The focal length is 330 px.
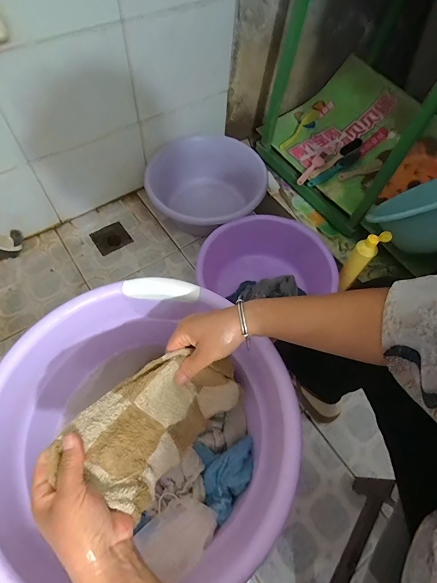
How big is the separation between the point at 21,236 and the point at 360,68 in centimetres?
128.3

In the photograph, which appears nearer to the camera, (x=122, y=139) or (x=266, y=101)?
(x=122, y=139)

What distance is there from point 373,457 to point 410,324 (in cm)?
54.9

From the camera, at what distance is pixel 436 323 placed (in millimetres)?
314

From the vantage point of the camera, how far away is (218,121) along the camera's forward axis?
1.136m

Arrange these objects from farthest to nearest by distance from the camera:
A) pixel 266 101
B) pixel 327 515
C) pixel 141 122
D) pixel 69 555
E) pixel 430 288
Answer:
pixel 266 101
pixel 141 122
pixel 327 515
pixel 430 288
pixel 69 555

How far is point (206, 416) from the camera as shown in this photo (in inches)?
17.53

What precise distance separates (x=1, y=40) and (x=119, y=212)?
1.718 feet

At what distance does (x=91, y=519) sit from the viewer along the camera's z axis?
0.266 meters

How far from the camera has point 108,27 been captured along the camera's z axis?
2.469 ft

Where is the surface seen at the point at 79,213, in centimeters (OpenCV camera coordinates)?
(-46.0, -25.8, 107.5)

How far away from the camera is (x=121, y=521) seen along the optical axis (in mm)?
289

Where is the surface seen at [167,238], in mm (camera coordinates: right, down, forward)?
(-166, -172, 1059)

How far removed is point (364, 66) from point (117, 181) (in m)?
0.965

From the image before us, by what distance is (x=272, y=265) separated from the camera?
0.995 m

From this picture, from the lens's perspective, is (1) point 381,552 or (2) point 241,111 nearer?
(1) point 381,552

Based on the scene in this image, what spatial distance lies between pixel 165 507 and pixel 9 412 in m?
0.239

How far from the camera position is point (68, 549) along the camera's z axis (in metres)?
0.260

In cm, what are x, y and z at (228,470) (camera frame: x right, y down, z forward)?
(1.4, 25.4, 45.9)

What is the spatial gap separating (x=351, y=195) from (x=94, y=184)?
32.62 inches

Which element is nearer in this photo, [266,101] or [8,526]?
[8,526]

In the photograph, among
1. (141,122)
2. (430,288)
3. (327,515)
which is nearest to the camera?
(430,288)

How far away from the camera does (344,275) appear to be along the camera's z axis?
2.879ft
